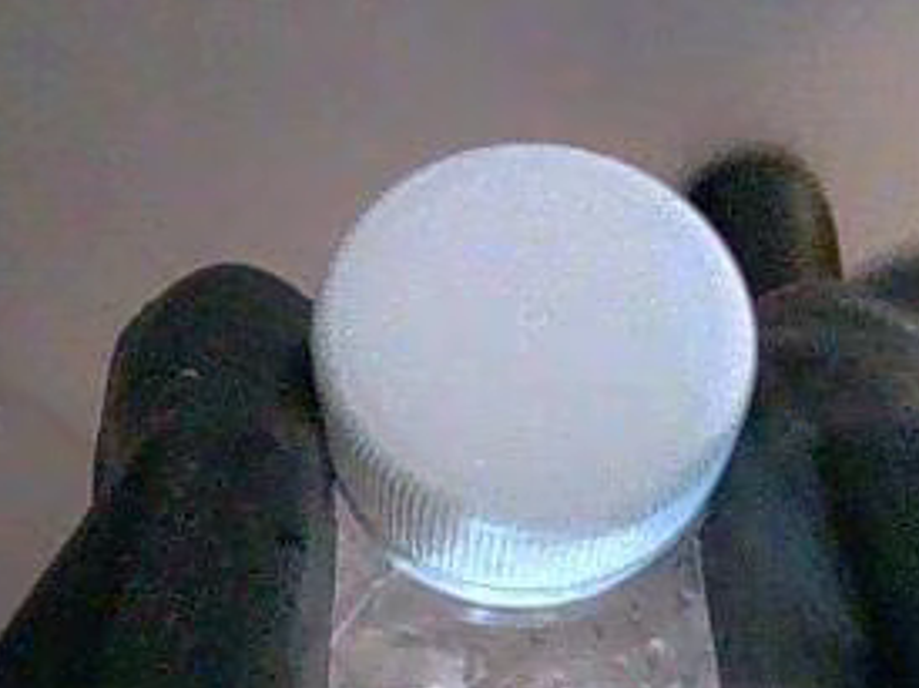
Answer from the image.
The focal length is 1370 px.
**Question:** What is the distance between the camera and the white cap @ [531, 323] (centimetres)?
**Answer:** The white cap @ [531, 323] lies at roughly 8.6 centimetres from the camera.

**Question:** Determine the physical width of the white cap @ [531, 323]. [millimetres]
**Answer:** To grasp the white cap @ [531, 323], the gripper must open about 27 millimetres.

